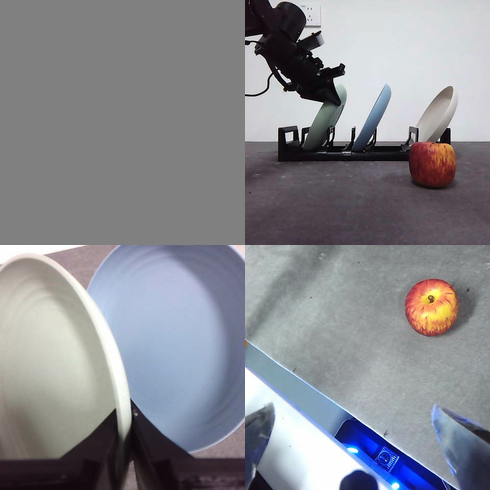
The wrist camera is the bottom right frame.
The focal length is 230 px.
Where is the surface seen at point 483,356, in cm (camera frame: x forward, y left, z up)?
(32.3, -15.6, 1.5)

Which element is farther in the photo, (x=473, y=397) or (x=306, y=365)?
(x=306, y=365)

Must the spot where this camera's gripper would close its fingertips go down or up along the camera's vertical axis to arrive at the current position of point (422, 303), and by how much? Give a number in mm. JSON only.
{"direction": "up", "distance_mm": 109}

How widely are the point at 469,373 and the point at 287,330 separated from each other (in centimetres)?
35.8

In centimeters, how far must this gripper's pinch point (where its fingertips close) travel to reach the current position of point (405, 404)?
22.2

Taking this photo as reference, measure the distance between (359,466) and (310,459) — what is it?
0.283 ft

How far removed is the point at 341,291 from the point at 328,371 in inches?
6.44

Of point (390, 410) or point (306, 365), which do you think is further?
point (306, 365)

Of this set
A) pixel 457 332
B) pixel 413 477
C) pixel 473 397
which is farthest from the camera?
pixel 413 477

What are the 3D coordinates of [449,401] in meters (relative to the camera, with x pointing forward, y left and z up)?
(0.323, -0.112, -0.046)

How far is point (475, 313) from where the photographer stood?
343 millimetres

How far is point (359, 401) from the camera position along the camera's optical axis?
0.37 metres

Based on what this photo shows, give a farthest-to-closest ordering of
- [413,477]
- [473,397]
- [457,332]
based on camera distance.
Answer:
[413,477]
[457,332]
[473,397]

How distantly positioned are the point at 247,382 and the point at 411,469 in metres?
0.69

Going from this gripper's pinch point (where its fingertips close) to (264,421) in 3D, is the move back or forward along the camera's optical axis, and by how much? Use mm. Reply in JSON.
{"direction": "back", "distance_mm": 22}

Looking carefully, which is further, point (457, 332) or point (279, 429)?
point (279, 429)

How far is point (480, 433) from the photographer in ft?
0.33

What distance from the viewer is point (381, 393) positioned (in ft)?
1.19

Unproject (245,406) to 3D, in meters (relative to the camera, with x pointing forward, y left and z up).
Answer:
(0.462, 0.251, -0.079)

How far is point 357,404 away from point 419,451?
0.384 feet

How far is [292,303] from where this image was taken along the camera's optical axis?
1.637 feet

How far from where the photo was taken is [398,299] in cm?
39.7

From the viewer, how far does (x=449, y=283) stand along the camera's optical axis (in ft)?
1.22

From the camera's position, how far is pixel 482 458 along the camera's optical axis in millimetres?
94

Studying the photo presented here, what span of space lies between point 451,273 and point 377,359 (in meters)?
0.18

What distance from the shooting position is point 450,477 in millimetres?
296

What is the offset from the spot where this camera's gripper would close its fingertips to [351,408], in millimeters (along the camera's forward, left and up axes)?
(242, 19, -42)
